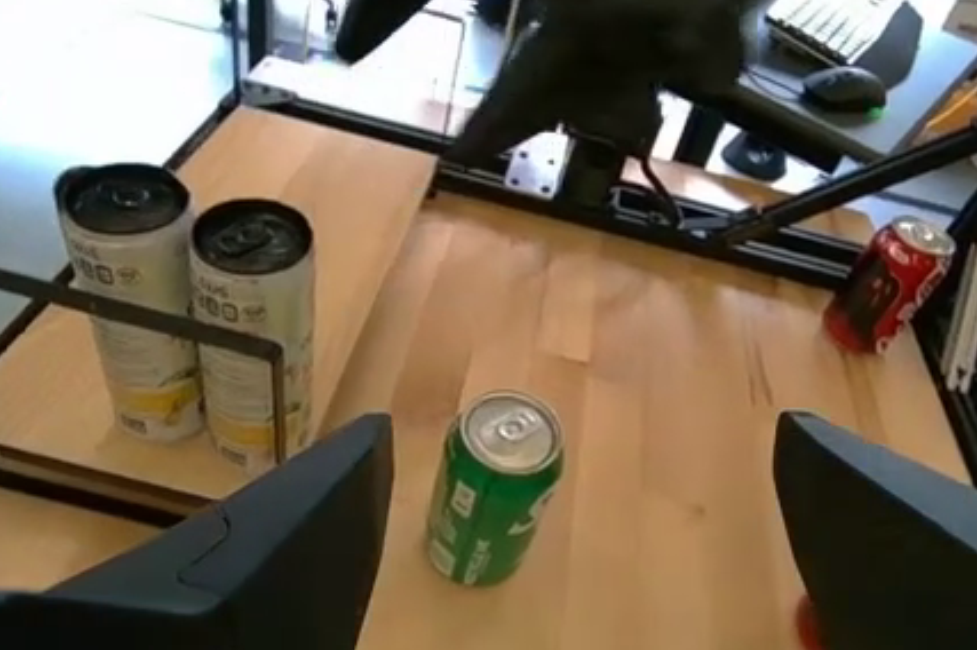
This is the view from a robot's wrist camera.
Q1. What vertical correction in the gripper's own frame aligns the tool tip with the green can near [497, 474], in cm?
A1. 14.5 down

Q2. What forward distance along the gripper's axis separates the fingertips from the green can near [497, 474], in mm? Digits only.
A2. 223

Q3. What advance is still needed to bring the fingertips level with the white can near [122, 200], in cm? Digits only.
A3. 23.7

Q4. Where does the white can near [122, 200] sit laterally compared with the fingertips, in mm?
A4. 187 left

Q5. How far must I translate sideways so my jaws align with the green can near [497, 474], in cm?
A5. 1.6 left

